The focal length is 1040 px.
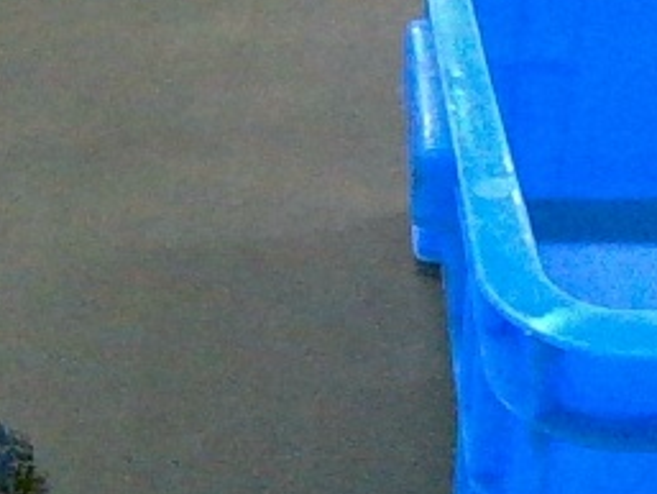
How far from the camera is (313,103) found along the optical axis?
0.69 metres

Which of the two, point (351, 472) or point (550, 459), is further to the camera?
point (351, 472)

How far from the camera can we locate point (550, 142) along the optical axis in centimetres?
52.4

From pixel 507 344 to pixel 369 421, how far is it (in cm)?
20.8

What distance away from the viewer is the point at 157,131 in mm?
655

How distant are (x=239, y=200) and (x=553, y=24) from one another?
0.649 feet

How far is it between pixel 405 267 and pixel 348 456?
0.14m

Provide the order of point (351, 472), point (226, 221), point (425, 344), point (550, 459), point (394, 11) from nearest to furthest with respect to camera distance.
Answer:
point (550, 459)
point (351, 472)
point (425, 344)
point (226, 221)
point (394, 11)

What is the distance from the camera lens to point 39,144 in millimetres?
643

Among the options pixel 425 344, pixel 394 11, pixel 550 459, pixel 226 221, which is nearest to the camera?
pixel 550 459

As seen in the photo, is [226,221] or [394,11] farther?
[394,11]

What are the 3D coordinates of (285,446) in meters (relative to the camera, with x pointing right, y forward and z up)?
(-0.017, 0.411, -0.079)

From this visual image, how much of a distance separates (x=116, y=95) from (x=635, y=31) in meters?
0.36

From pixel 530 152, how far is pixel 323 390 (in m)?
0.17

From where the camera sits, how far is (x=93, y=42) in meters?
0.79

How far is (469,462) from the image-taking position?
11.15 inches

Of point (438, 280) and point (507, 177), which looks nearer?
point (507, 177)

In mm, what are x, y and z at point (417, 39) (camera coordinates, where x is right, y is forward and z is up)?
(33, 381, 77)

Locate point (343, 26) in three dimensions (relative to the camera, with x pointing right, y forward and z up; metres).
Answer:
(0.013, 0.812, 0.174)

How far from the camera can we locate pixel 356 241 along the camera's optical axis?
1.763ft

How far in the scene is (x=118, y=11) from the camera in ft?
2.76

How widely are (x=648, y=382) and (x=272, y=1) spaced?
695 mm

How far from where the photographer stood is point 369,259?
523 mm
